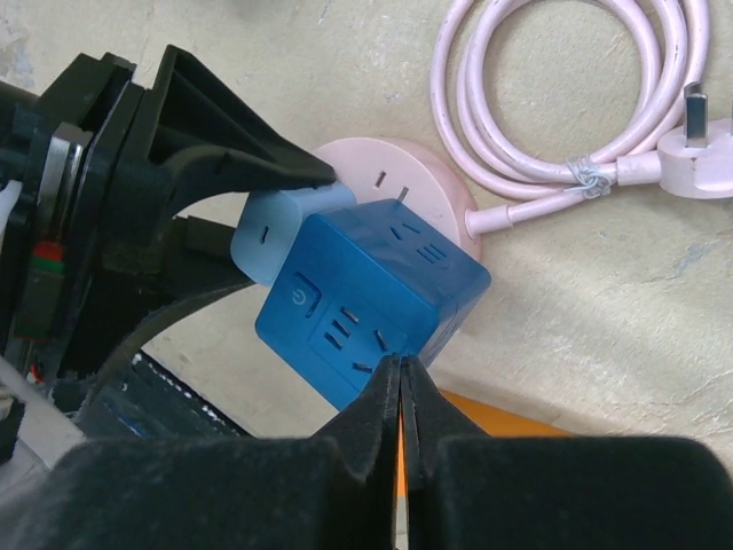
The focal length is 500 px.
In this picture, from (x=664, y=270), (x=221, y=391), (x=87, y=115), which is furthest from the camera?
(x=221, y=391)

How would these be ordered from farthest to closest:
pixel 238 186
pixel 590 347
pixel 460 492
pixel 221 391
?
1. pixel 221 391
2. pixel 590 347
3. pixel 238 186
4. pixel 460 492

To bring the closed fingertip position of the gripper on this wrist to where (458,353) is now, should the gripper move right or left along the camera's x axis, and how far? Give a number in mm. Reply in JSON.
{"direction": "right", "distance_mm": 37}

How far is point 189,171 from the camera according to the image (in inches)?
5.23

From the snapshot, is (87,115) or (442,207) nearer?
(87,115)

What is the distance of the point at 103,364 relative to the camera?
0.159 metres

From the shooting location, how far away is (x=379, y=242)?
6.97 inches

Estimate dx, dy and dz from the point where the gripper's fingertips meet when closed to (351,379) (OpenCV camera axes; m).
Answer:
(-0.016, 0.009, 0.030)

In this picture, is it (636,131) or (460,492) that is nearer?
(460,492)

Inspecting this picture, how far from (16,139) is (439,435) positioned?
0.129 metres

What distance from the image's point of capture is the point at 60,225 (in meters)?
0.127

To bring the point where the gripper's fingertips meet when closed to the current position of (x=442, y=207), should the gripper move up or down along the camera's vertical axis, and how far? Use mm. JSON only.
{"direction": "up", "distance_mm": 57}

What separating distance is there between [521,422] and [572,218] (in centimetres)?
10.2

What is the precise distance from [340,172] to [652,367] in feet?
0.540

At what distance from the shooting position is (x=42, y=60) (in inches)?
14.30

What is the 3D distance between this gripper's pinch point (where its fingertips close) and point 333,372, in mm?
41

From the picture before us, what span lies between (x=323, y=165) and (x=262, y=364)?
0.154 metres

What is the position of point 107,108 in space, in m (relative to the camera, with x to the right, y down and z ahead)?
(-0.080, -0.051, 0.160)

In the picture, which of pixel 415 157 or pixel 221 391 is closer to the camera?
pixel 415 157

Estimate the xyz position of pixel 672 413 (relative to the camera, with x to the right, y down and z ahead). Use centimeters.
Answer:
(13.5, 6.1, 20.7)

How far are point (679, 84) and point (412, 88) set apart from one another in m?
0.113

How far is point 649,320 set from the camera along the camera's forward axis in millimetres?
204

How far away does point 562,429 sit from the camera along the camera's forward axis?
0.767ft

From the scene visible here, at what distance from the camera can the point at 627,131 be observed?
0.628ft

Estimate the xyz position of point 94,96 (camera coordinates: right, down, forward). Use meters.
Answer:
(-0.079, -0.052, 0.151)

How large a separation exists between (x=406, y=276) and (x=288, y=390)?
0.592 feet

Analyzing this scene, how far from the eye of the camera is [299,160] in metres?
0.209
